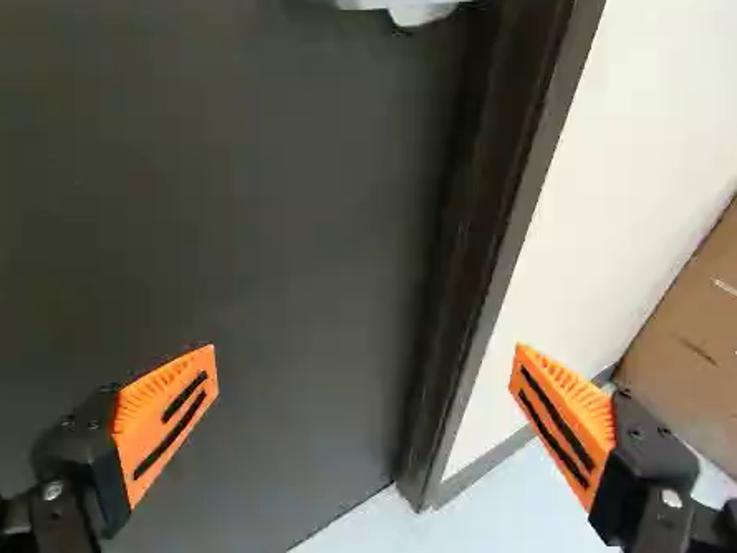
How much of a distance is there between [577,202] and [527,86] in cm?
18.6

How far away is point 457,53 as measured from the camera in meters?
0.36

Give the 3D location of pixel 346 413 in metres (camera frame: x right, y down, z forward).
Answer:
(-0.034, 0.206, 0.596)

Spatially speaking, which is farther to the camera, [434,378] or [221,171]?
[434,378]

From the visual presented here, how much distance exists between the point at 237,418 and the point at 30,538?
38.7cm

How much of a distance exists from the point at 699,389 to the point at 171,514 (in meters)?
1.09

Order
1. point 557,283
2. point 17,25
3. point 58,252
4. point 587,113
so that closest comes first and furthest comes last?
point 17,25 → point 58,252 → point 587,113 → point 557,283

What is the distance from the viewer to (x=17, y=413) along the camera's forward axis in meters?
0.32

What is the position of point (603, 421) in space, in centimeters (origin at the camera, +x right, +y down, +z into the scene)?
(7.5, 4.7, 12.9)

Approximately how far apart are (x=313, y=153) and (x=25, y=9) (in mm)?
199

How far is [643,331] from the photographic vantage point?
97.6cm

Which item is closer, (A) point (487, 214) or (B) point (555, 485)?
(A) point (487, 214)

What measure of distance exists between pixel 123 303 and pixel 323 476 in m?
0.49

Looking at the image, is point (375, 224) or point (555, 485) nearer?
point (375, 224)

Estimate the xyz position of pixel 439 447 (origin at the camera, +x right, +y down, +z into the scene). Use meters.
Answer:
(0.121, 0.295, 0.685)

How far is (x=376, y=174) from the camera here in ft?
1.26

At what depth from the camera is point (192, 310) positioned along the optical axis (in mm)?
353

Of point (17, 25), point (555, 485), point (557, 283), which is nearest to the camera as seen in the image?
point (17, 25)

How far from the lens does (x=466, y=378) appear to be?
56.9cm

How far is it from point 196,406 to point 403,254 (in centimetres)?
33.1

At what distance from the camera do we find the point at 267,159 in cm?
31.5

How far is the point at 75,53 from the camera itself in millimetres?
218

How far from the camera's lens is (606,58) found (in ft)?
1.13
